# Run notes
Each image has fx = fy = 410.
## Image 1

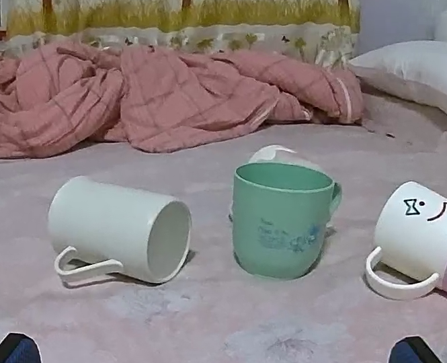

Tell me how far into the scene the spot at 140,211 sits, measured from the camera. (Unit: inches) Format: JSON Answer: {"value_in": 12.9}
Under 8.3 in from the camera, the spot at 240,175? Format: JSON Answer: {"value": false}
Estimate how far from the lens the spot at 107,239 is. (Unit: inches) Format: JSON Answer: {"value_in": 12.9}
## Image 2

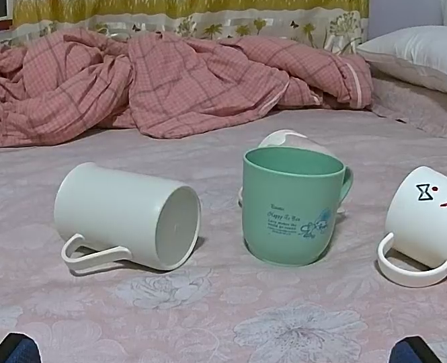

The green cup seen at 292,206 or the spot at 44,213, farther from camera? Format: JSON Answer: {"value": "spot at 44,213"}
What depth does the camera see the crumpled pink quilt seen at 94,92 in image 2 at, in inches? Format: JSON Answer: {"value_in": 38.3}
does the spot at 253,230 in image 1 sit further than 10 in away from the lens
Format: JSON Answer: {"value": true}
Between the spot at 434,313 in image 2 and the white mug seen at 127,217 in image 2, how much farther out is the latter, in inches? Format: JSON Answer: {"value_in": 2.8}
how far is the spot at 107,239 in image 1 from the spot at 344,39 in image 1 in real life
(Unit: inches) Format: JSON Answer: {"value_in": 49.7}
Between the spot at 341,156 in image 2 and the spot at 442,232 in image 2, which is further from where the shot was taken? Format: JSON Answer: {"value": "spot at 341,156 in image 2"}
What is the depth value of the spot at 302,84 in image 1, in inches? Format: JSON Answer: {"value_in": 47.1}
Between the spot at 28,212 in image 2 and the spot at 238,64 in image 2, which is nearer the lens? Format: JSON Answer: {"value": "spot at 28,212 in image 2"}
